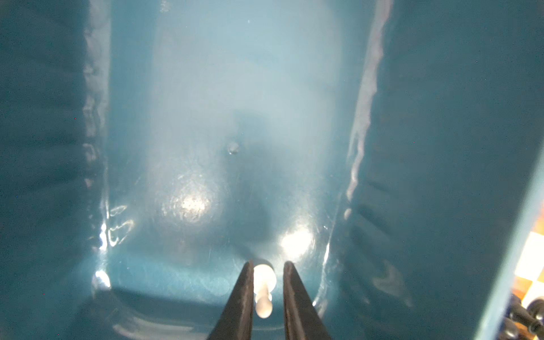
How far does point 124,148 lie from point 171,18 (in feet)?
0.208

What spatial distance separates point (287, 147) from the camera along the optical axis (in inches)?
4.02

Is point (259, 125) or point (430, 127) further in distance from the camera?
point (259, 125)

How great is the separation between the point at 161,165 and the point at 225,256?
5.9 centimetres

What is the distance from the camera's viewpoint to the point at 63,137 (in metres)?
0.084

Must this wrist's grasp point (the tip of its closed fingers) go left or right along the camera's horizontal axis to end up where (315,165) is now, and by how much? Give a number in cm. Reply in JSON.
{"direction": "right", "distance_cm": 2.6}

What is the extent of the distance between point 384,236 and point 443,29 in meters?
0.081

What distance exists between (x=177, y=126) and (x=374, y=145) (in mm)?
101

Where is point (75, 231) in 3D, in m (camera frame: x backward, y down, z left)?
(-0.094, 0.031, 0.096)

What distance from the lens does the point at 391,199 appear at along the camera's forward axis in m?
0.086

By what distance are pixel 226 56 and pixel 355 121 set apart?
73 mm

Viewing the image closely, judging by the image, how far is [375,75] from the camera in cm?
9.7

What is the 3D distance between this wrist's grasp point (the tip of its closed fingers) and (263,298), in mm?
13

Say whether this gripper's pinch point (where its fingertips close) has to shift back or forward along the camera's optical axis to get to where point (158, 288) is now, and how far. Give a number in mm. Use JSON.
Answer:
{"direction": "forward", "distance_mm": 18}

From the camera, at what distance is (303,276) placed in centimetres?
11.6

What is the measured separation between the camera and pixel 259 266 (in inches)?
4.41

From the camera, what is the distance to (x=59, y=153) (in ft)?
0.273

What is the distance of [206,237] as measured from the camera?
0.356 ft

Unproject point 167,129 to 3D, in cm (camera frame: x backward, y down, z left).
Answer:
(-9.7, -1.7, 5.2)

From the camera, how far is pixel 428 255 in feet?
0.222

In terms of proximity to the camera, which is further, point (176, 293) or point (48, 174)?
point (176, 293)

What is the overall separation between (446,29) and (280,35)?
6.5 centimetres

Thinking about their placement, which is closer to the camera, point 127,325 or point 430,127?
point 430,127

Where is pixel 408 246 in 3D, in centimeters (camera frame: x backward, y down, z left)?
(-7.6, 3.0, -5.5)

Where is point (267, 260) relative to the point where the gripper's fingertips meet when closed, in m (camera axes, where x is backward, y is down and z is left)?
(-0.019, 0.002, 0.001)
